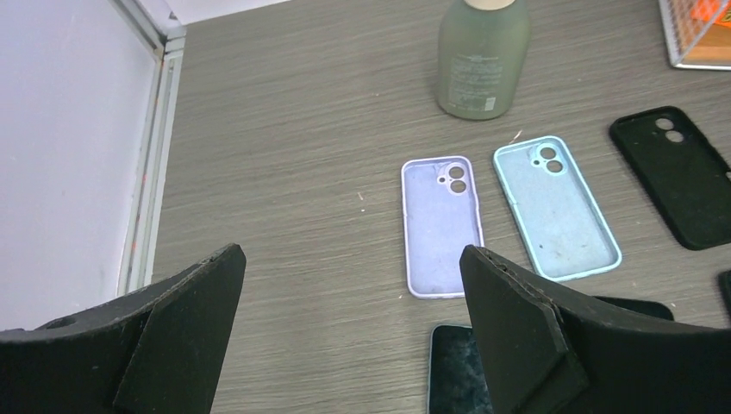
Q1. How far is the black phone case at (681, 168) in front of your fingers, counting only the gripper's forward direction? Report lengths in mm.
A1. Around 185 millimetres to go.

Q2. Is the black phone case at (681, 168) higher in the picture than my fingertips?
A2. Yes.

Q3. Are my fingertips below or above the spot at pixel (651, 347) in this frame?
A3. The fingertips appear above the spot at pixel (651, 347) in the frame.

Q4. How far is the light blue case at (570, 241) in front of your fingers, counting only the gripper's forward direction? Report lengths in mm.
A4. Around 122 millimetres to go.

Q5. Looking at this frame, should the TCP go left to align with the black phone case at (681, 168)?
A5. No

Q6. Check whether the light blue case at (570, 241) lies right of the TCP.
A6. Yes

